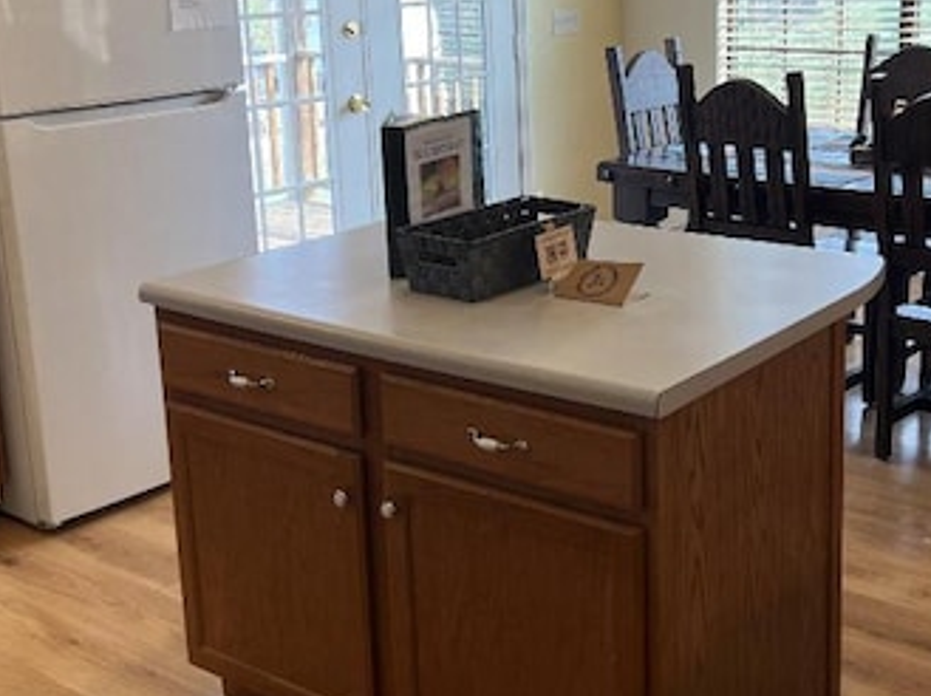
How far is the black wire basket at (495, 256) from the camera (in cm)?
219.7
